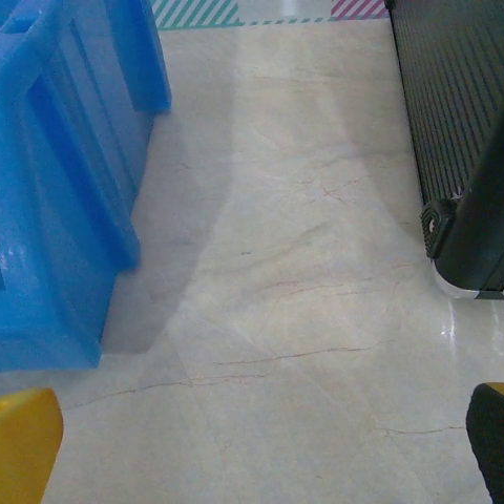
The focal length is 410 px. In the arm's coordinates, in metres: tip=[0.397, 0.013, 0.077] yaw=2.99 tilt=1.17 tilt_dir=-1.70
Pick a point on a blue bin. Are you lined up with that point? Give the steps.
Blue bin: pixel (59, 89)
Going straight down, the gripper lands at: (274, 477)
Offset right in the picture ~ -0.065 m
Offset up in the picture ~ 0.092 m
Picture right, in the arm's axes = (cos(yaw), sin(yaw)) = (cos(2.99), sin(2.99)) = (-0.989, 0.151)
Picture up, in the arm's axes = (-sin(yaw), cos(yaw)) = (-0.151, -0.989)
Move = offset right * picture right + offset up * picture up = -0.065 * (-0.989, 0.151) + 0.092 * (-0.151, -0.989) = (0.050, -0.101) m
Target = tip + move = (0.397, 0.013) + (0.050, -0.101) = (0.447, -0.088) m
Length of the move = sqrt(0.050**2 + (-0.101)**2) = 0.113 m
Lined up (within 0.02 m)? 0.113 >= 0.02, so no
